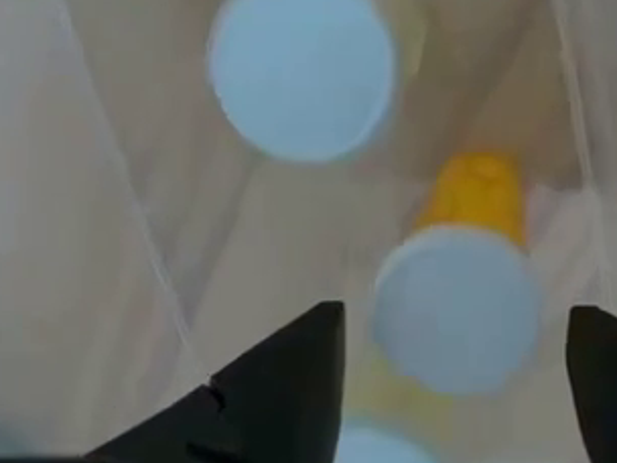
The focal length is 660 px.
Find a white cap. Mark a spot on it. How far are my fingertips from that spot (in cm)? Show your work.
Where the fingertips would meet: pixel (469, 343), depth ≈ 11.0 cm
White cap: pixel (303, 45), depth ≈ 8.8 cm
Forward = object depth − fingertip depth = 8.8 − 11.0 = -2.2 cm
Right of the fingertips ≈ -2.4 cm
Down from the fingertips ≈ -4.4 cm
Distance = √(forward² + right² + down²) = √((-2.2)² + (-2.4)² + (-4.4)²) = 5.5 cm
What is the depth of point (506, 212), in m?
0.13
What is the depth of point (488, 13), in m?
0.14
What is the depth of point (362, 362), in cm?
18.1
